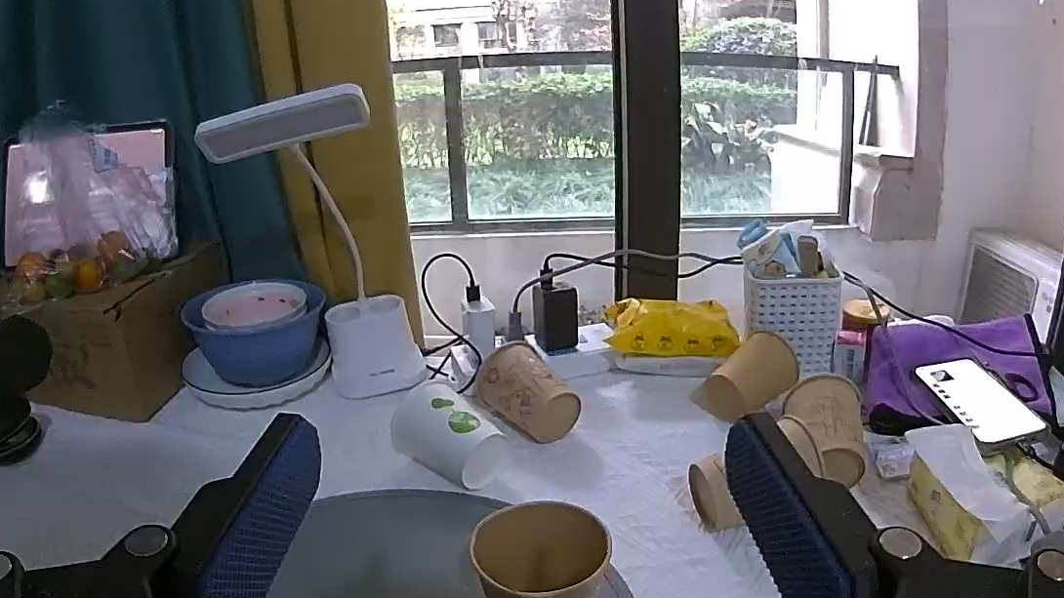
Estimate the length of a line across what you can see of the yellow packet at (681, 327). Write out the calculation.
Actual size: about 12.8 cm
Edge pixels: (613, 326), (735, 329)
Size in the image = sqrt((735 - 613)^2 + (329 - 326)^2) = 122 px
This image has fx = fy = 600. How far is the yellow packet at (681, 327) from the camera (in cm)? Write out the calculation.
Distance = focal length * actual size / size in the image = 600 * 12.8 / 122 = 63.0 cm
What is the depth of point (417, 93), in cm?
209.6
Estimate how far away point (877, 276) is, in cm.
208.0
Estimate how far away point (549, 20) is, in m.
1.872
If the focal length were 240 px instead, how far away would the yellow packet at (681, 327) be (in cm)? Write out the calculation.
Distance = focal length * actual size / size in the image = 240 * 12.8 / 122 = 25.2 cm
